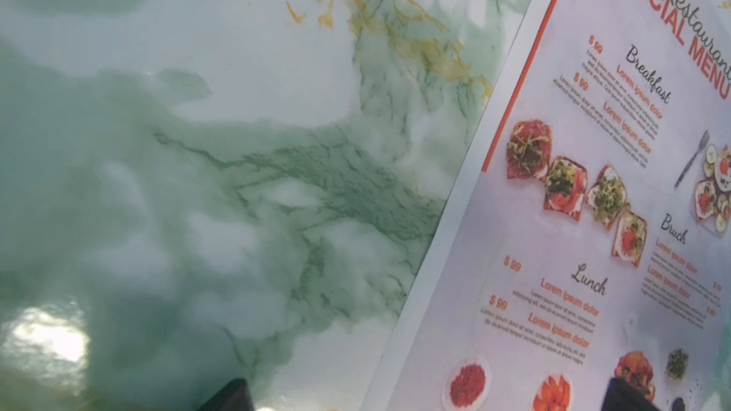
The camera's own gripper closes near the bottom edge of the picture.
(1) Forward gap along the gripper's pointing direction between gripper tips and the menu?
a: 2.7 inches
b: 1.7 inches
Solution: a
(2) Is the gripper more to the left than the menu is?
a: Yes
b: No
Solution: a
